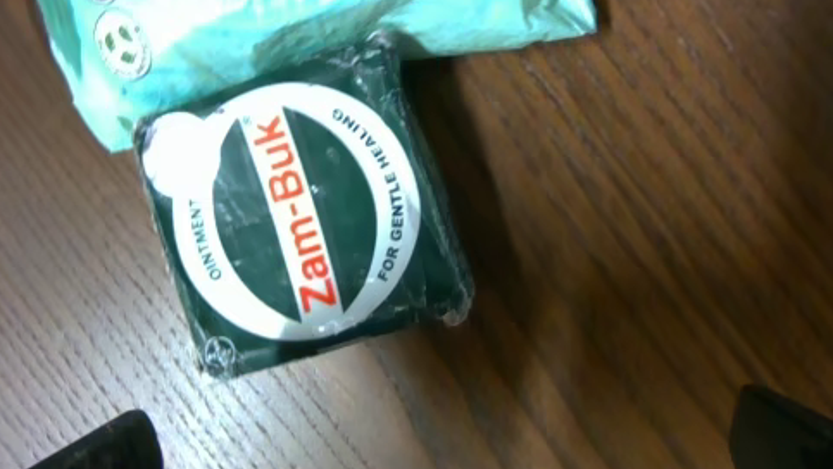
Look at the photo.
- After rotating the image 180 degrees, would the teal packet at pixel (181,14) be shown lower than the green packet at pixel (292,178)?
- yes
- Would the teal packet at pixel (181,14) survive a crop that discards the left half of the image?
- no
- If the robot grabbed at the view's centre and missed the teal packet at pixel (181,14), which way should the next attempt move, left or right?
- left
